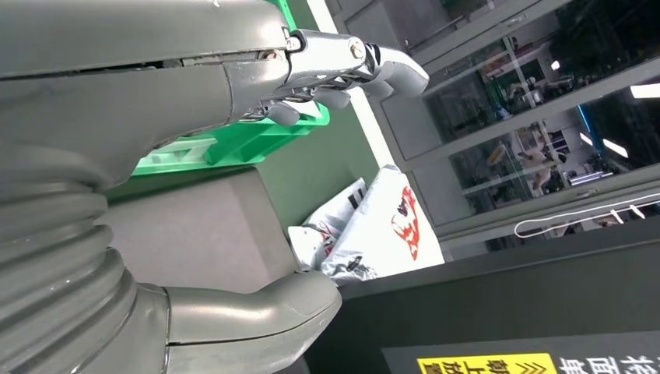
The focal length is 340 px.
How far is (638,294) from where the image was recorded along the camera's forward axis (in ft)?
0.61

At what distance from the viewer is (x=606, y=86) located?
2.00 meters

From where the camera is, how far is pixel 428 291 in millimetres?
252

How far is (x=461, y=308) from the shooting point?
0.24 meters

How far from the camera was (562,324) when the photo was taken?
8.23 inches

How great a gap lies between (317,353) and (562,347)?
20.4 centimetres

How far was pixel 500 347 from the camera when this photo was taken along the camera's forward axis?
0.23 m

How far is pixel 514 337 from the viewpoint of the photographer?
8.88 inches

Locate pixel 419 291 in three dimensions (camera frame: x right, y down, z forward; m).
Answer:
(0.067, 0.077, 0.255)

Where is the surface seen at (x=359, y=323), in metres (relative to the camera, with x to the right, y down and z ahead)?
(0.023, 0.116, 0.291)

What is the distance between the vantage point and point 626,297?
0.19 meters

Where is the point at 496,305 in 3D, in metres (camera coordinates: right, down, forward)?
(0.112, 0.079, 0.228)

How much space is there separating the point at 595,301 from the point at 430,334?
0.11 m

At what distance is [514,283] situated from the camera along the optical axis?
219mm
